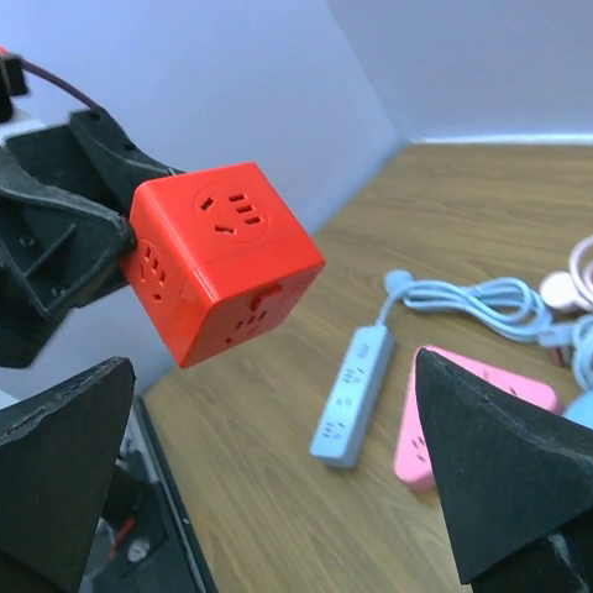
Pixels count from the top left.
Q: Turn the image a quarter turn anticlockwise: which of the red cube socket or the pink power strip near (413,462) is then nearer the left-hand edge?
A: the red cube socket
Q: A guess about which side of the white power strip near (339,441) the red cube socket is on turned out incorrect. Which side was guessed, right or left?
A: right
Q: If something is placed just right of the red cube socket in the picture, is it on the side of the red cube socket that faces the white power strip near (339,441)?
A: yes
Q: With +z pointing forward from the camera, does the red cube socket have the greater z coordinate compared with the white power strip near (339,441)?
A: no
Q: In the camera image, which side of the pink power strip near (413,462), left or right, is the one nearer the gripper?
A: left
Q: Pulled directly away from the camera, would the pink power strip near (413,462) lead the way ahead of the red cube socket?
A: yes
